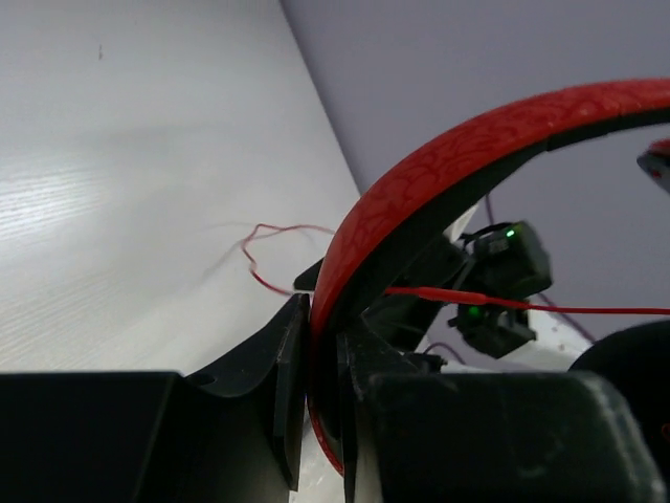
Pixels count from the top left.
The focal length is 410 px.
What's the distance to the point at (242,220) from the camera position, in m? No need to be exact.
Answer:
0.57
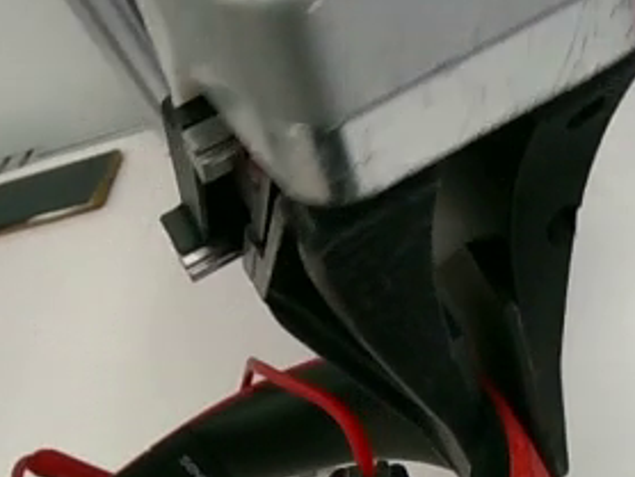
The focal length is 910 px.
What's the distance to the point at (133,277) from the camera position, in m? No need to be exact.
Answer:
0.71
